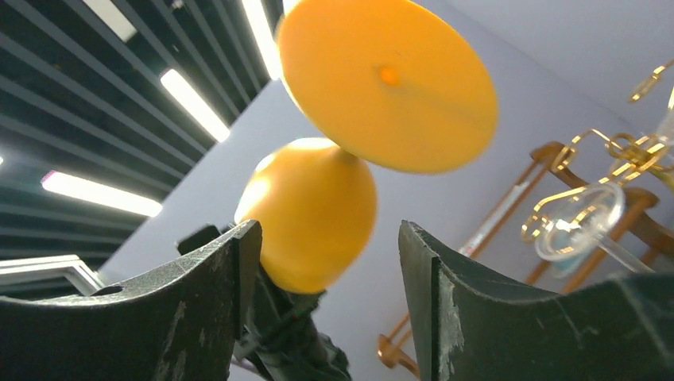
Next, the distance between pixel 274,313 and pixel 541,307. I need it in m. 0.221 m.
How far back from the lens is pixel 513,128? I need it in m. 0.765 m.
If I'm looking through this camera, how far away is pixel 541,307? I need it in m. 0.042 m.
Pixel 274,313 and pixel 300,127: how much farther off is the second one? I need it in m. 0.561 m.
